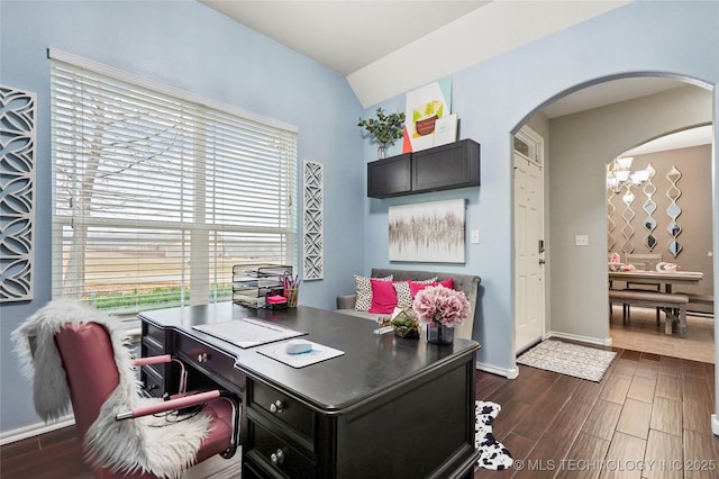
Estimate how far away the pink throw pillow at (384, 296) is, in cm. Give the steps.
Edge pixels: (383, 279), (383, 314)
Actual size ≈ 34.6 cm
Apparent size = 314 − 279 = 35 px
Focal length ≈ 340 px
Distance from the camera = focal length × actual size ÷ apparent size = 340 × 34.6 ÷ 35 = 336.1 cm
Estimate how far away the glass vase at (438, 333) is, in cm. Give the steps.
Edge pixels: (426, 333), (454, 333)
Actual size ≈ 10.9 cm
Apparent size = 454 − 426 = 28 px
Distance from the camera = focal length × actual size ÷ apparent size = 340 × 10.9 ÷ 28 = 132.4 cm
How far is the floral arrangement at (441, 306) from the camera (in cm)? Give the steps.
Edge pixels: (412, 306), (470, 306)
Actual size ≈ 21.9 cm
Apparent size = 470 − 412 = 58 px
Distance from the camera = focal length × actual size ÷ apparent size = 340 × 21.9 ÷ 58 = 128.4 cm
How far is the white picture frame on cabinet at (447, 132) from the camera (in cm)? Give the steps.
Edge pixels: (445, 116), (445, 144)
Actual size ≈ 28.2 cm
Apparent size = 144 − 116 = 28 px
Distance from the camera = focal length × actual size ÷ apparent size = 340 × 28.2 ÷ 28 = 342.4 cm
